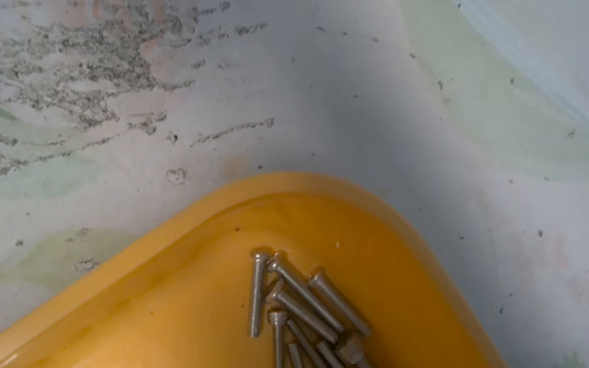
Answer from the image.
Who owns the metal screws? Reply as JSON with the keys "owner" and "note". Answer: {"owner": null, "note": "The photo can't show who owns the screws."}
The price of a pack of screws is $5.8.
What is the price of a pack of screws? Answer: $5.8
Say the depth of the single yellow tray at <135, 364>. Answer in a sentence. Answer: The distance from the camera to the single yellow tray at <135, 364> is 13.6 centimetres.
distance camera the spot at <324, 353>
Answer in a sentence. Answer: The spot at <324, 353> has a depth from the camera of 15.7 centimetres.
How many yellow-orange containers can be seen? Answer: Just one
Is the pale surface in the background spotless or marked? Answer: Marked, with dark scuffs and specks
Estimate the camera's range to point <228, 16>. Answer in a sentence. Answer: In camera coordinates, point <228, 16> has a depth of 17.9 centimetres.
